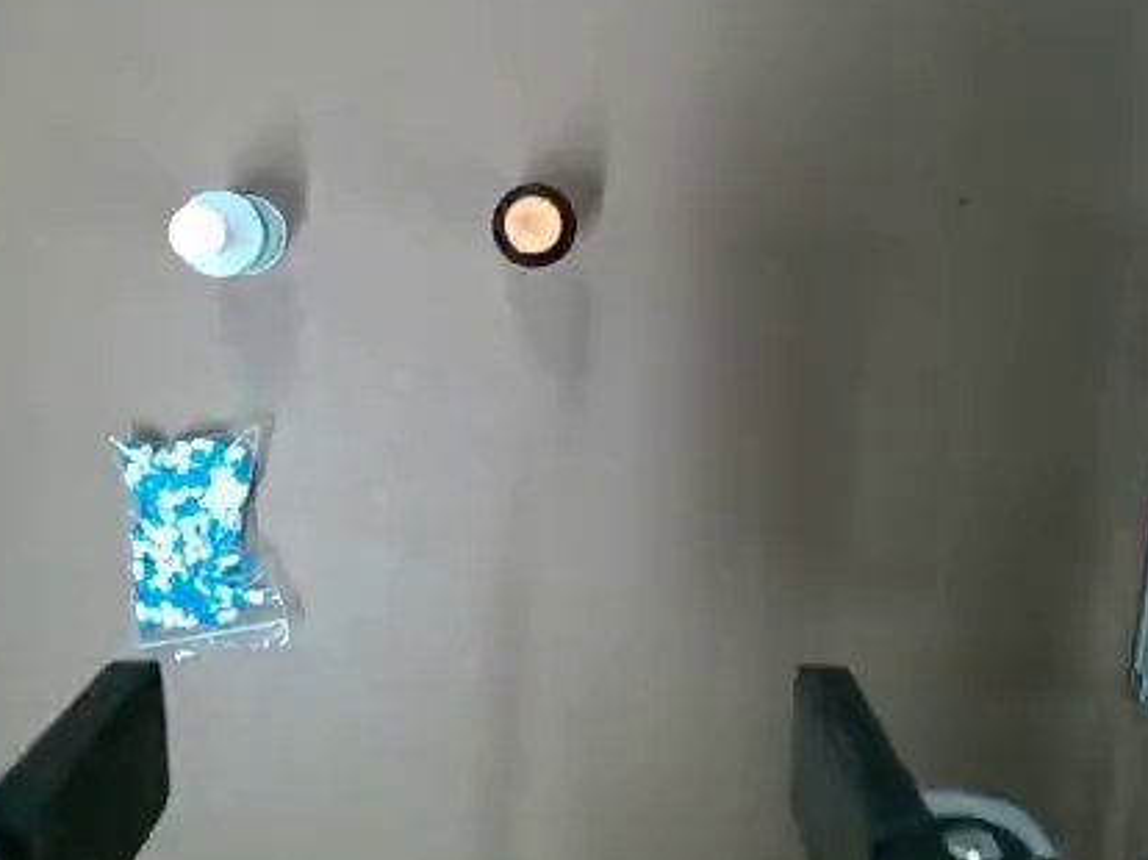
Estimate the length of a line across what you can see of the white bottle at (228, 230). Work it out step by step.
Actual span ≈ 4.4 cm
Endpoints: (228, 192), (228, 276)
Span in the image = 276 − 192 = 84 px
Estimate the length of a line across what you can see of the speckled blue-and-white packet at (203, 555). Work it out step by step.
Actual span ≈ 12.7 cm
Endpoints: (189, 441), (214, 644)
Span in the image = √((214 − 189)² + (644 − 441)²) = 205 px
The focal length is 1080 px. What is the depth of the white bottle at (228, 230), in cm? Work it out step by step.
Depth = focal length × actual span ÷ span in the image = 1080 × 4.4 ÷ 84 = 56.6 cm
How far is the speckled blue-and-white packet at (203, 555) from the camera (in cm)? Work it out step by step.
Depth = focal length × actual span ÷ span in the image = 1080 × 12.7 ÷ 205 = 66.9 cm
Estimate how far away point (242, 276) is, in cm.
64.2
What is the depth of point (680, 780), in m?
0.66
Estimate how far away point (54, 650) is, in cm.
66.1
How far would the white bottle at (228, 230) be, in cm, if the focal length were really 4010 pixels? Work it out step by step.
Depth = focal length × actual span ÷ span in the image = 4010 × 4.4 ÷ 84 = 210.0 cm
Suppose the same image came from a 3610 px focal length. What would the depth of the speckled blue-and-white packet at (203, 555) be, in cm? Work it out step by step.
Depth = focal length × actual span ÷ span in the image = 3610 × 12.7 ÷ 205 = 223.6 cm
